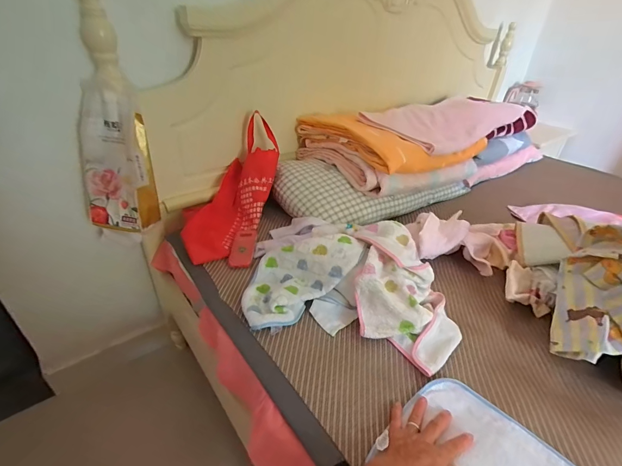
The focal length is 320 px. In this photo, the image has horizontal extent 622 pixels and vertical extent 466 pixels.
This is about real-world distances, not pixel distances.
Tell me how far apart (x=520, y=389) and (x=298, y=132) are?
86.3 centimetres

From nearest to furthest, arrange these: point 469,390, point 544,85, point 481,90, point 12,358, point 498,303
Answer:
point 469,390 < point 498,303 < point 12,358 < point 481,90 < point 544,85

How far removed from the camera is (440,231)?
807 mm

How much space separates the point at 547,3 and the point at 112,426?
8.848 ft

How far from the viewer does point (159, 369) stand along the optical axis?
3.597ft

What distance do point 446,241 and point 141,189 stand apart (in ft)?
2.425

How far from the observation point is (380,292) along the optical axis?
0.610 metres

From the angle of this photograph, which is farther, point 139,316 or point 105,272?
point 139,316

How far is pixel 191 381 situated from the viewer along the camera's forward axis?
1162mm

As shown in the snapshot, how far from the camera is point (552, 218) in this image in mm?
774

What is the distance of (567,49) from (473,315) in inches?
72.04

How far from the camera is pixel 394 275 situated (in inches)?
24.96

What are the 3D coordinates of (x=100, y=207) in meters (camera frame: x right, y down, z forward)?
(-0.481, -0.058, 0.734)

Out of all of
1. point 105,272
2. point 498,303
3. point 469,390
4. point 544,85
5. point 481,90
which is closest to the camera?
point 469,390

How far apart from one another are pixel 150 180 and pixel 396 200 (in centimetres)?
66.3

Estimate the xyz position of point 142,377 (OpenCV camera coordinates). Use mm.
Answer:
(-568, 488, 1080)

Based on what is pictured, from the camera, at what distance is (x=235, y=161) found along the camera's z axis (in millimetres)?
947

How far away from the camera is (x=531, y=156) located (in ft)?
4.590

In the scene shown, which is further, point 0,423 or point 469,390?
point 0,423

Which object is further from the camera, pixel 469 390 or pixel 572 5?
pixel 572 5

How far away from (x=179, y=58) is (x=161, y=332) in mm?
849

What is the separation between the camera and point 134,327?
1.011 meters

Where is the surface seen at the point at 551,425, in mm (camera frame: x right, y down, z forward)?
(372, 299, 497)
